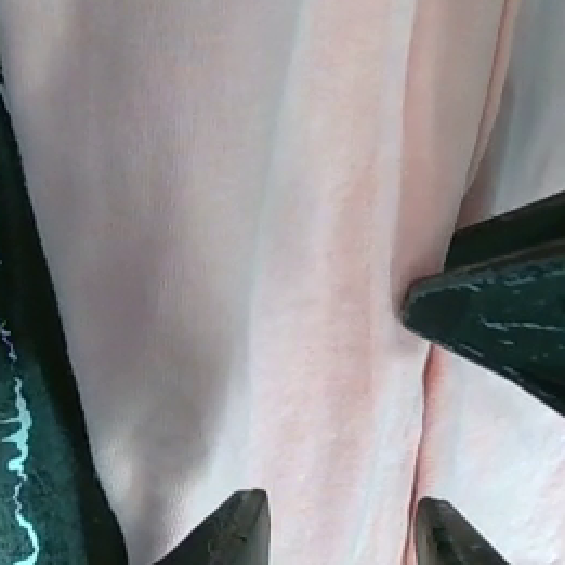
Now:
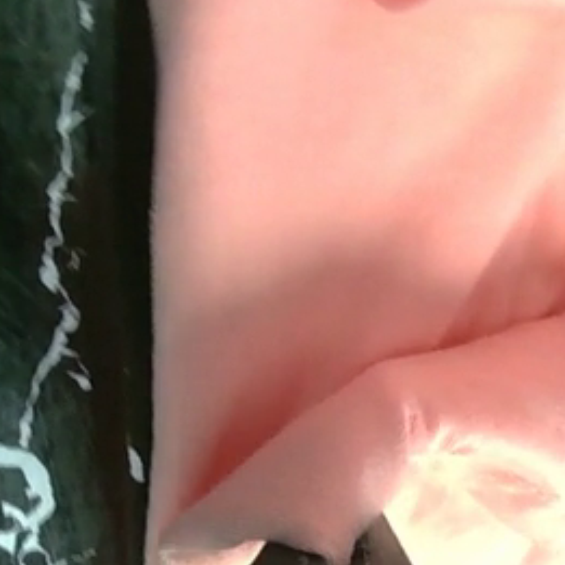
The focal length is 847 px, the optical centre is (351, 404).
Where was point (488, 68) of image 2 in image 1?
out of view
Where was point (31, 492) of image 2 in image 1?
out of view
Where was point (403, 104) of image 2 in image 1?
out of view
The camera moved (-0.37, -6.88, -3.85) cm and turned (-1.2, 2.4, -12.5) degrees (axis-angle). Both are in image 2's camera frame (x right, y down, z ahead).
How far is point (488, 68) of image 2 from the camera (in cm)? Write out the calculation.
Match in image 1: out of view, so can't triangulate
Estimated depth ~ 13.6 cm
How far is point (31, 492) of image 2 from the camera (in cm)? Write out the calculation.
Match in image 1: out of view, so can't triangulate
Estimated depth ~ 15.1 cm
